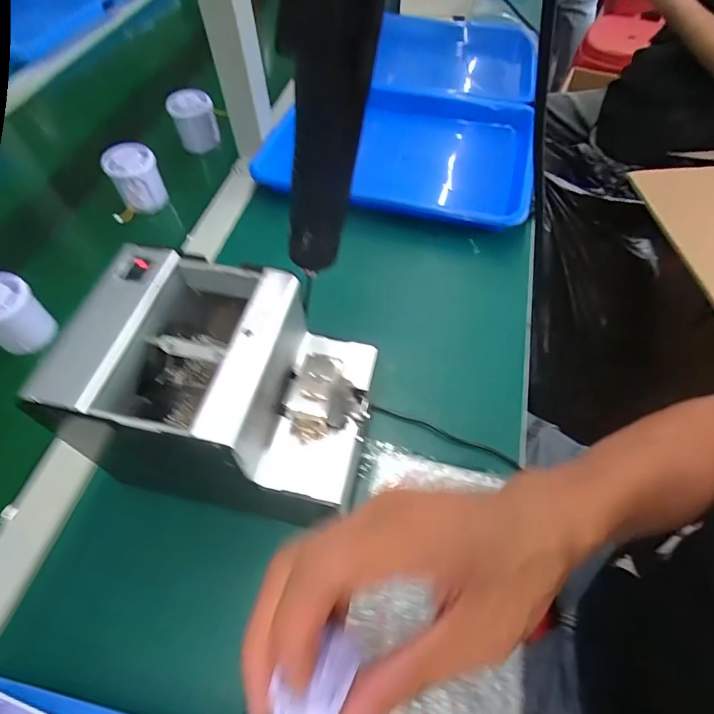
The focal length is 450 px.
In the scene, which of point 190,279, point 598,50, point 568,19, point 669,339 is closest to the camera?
point 190,279

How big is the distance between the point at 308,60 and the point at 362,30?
0.093ft

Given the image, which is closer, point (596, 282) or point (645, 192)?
point (645, 192)

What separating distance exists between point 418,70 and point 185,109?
1.728 ft

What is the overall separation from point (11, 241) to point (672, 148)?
1.262 m

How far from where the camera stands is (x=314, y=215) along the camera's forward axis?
26.6 centimetres

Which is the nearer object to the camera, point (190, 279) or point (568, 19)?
point (190, 279)

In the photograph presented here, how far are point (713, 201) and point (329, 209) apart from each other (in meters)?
0.710

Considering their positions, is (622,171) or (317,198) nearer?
(317,198)

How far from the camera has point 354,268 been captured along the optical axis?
546mm

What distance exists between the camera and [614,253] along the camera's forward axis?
747 millimetres

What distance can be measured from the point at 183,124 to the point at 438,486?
1.868 ft

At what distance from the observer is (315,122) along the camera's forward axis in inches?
9.14

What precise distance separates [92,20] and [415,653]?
4.039ft

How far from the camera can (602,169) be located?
828 mm

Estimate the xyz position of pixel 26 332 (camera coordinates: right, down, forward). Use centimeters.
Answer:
(-31.8, -2.4, 43.5)

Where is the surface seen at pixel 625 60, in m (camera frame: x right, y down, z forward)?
(0.931, -1.030, 1.550)

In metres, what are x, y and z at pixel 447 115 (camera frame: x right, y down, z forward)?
(0.132, -0.351, 0.651)

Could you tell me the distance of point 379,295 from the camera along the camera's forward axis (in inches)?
21.56

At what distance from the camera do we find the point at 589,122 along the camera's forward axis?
1.086 metres

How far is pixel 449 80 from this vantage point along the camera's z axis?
35.59 inches

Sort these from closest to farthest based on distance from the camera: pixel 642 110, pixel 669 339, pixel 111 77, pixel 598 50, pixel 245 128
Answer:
pixel 245 128 < pixel 669 339 < pixel 642 110 < pixel 111 77 < pixel 598 50

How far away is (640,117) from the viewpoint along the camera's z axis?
823mm
